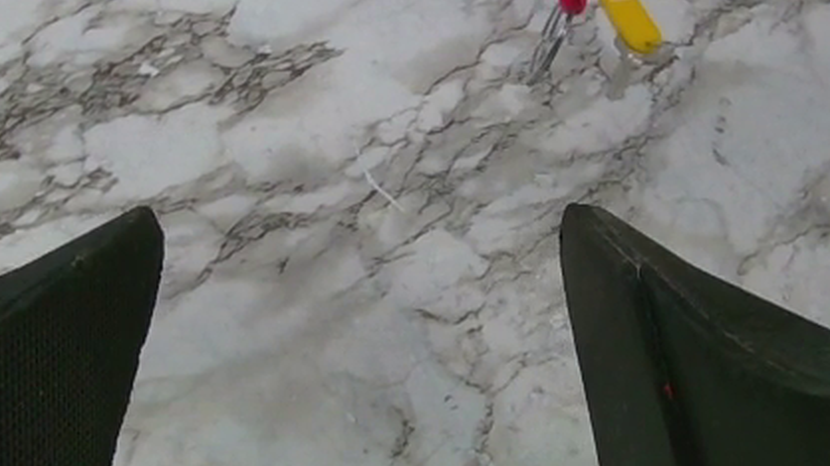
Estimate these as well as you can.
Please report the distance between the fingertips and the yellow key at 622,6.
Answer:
32.5 centimeters.
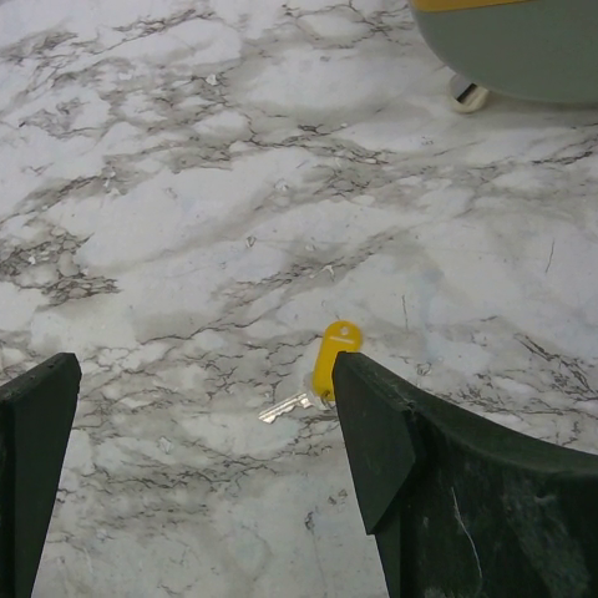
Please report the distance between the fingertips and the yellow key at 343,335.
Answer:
16.2 centimeters.
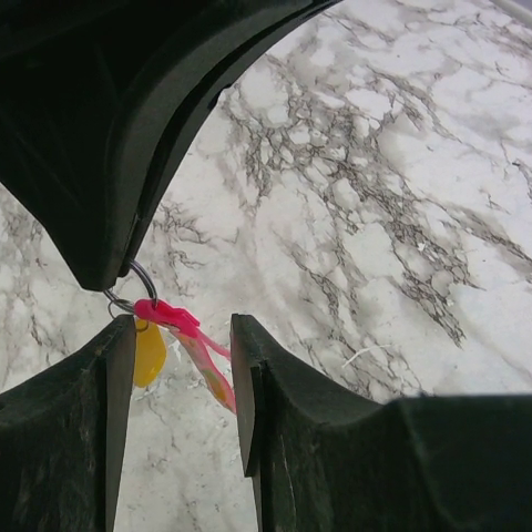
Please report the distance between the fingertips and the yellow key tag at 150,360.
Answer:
4.6 centimeters.
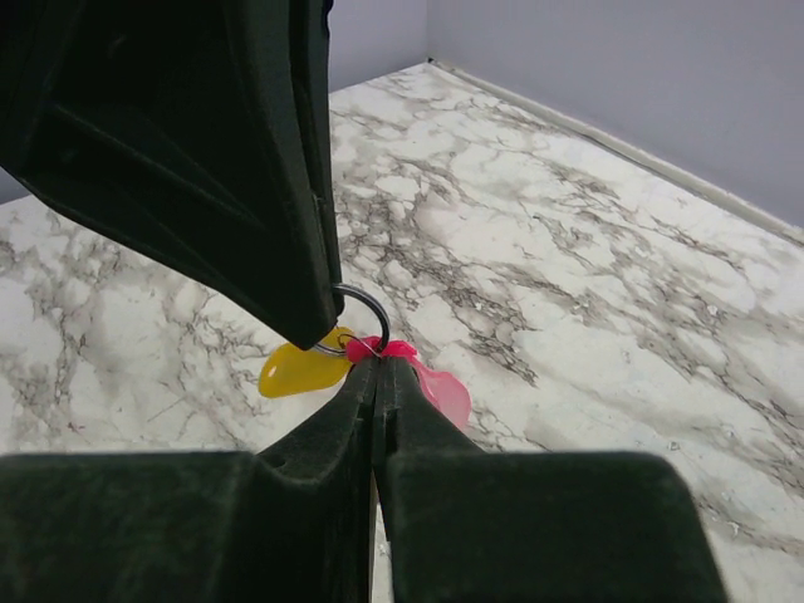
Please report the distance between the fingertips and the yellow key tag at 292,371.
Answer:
3.9 centimeters.
